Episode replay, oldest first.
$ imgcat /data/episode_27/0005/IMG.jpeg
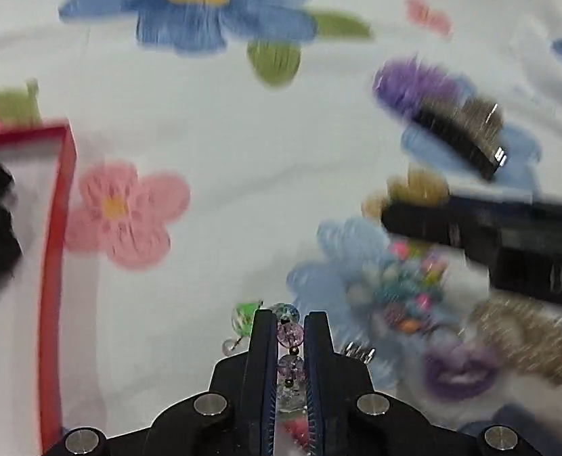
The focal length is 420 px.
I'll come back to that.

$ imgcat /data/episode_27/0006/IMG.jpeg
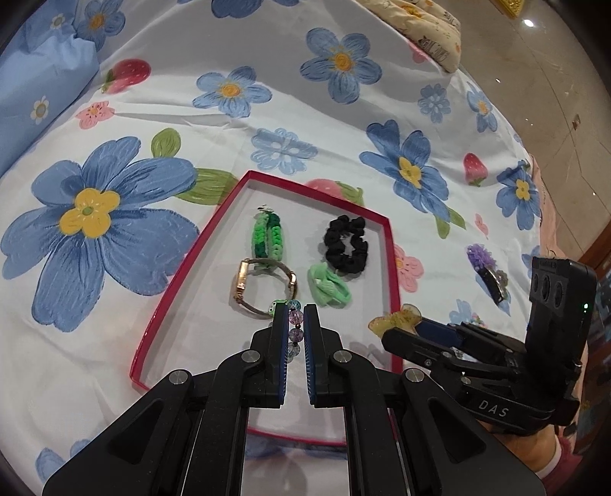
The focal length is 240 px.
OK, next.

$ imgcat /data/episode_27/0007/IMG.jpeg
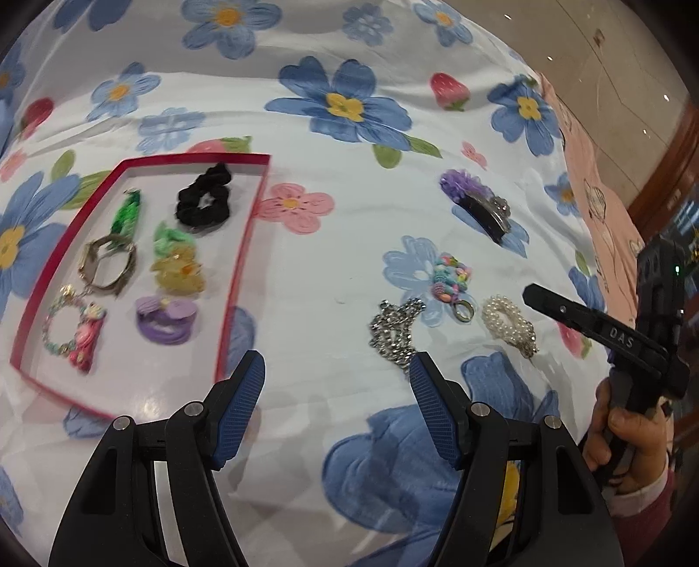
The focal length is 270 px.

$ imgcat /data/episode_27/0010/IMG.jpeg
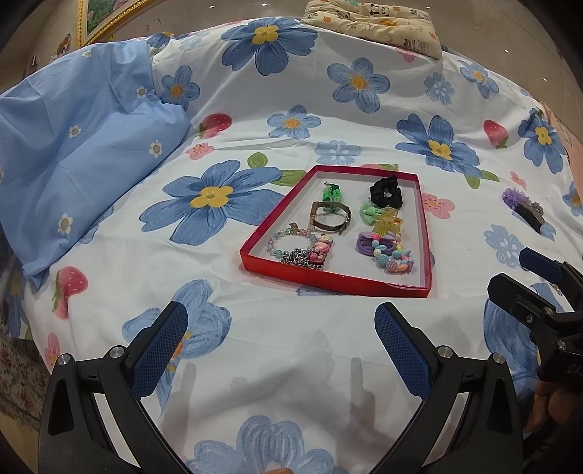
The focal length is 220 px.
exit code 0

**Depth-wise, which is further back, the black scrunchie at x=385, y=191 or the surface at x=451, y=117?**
The surface at x=451, y=117.

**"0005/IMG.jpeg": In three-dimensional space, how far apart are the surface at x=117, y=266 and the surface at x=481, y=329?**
217 mm.

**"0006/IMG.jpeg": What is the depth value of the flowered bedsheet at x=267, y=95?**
377 mm.

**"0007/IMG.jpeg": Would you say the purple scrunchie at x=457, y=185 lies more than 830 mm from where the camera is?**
No.

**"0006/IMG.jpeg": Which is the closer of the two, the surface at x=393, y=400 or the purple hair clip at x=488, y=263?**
The surface at x=393, y=400.

